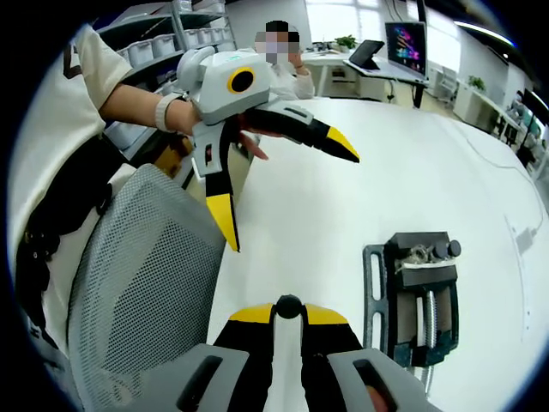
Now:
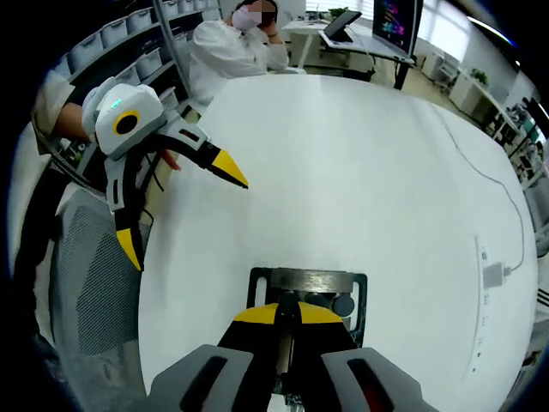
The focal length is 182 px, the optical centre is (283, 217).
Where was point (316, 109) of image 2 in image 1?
[369, 126]
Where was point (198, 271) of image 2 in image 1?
[305, 258]
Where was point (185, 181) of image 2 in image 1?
[269, 179]
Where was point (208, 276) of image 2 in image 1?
[318, 262]
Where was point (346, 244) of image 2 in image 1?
[426, 222]
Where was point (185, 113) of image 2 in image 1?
hidden
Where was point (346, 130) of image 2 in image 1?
[398, 142]
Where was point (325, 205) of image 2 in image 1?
[404, 195]
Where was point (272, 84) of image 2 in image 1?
[323, 106]
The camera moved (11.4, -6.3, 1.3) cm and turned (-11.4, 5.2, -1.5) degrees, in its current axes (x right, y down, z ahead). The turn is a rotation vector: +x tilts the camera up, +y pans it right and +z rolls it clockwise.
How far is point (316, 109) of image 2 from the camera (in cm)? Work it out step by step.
Same point in image 1: (369, 126)
Lens distortion: too large to triangulate
Depth ≈ 31.5 cm
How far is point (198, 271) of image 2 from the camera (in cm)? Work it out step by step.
Same point in image 1: (305, 258)
Lens distortion: too large to triangulate
Depth ≈ 20.8 cm
